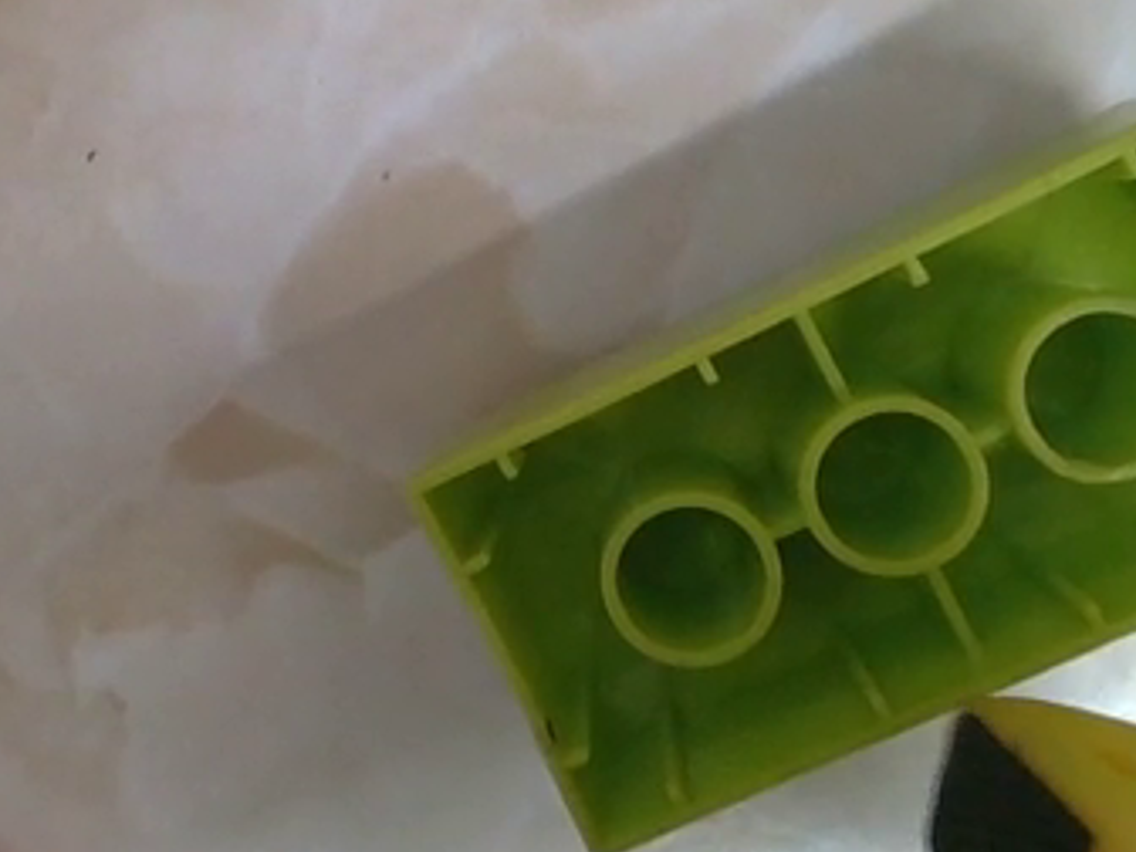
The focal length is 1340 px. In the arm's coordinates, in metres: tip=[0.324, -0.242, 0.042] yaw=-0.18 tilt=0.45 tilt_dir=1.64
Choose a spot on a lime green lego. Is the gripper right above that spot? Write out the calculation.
Lime green lego: at (1090, 397)
Where the gripper would land: (450, 638)
Error right in the picture ~ 0.050 m
Error up in the picture ~ 0.024 m
Picture right, in the arm's axes = (cos(yaw), sin(yaw)) = (cos(-0.18), sin(-0.18)) = (0.984, -0.179)
Picture up, in the arm's axes = (-sin(yaw), cos(yaw)) = (0.179, 0.984)
Move = error right * picture right + error up * picture up = 0.050 * (0.984, -0.179) + 0.024 * (0.179, 0.984) = (0.053, 0.015) m
Target = tip + move = (0.324, -0.242) + (0.053, 0.015) = (0.377, -0.227) m
Length of the move = sqrt(0.053**2 + 0.015**2) = 0.055 m
Lined up (within 0.02 m)? 0.055 >= 0.02, so no
